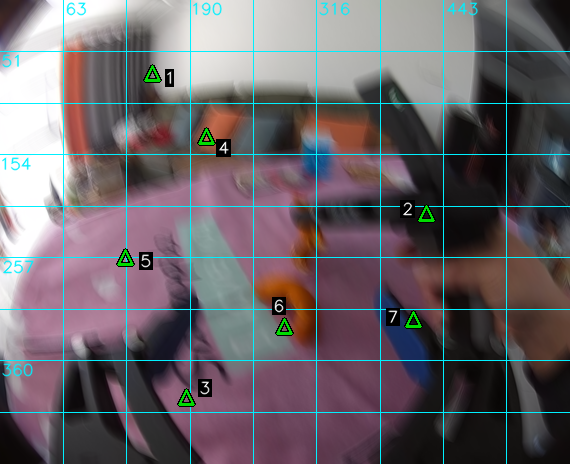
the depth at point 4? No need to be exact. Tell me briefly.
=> Around 1674mm.
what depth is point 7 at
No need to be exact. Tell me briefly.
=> Roughly 75mm from the viewpoint.
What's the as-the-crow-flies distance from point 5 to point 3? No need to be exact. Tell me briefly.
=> Roughly 164mm in a straight line.
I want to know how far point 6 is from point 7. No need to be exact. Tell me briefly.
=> Close to 99mm.
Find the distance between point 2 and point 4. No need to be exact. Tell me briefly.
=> Around 1930mm, point to point.
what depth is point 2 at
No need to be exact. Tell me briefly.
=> Point 2 sits about 97mm away.
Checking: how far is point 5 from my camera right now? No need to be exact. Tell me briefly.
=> It's roughly 188mm from the lens.
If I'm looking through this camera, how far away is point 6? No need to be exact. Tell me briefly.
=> It's about 149mm away.
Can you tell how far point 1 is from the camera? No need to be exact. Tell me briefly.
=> Close to 2339mm.
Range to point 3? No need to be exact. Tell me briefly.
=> About 95mm.
